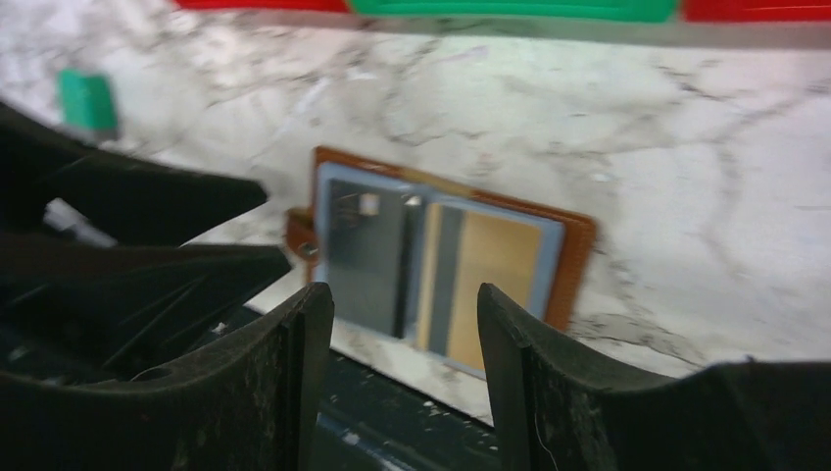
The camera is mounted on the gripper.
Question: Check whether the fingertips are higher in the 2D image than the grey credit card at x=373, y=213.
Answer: No.

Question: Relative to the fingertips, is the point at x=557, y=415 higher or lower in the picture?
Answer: Lower.

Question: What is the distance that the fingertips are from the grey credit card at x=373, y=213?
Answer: 8.5 cm.

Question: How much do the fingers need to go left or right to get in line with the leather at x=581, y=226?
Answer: Right 7.8 cm.

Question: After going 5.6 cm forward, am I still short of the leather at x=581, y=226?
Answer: No.

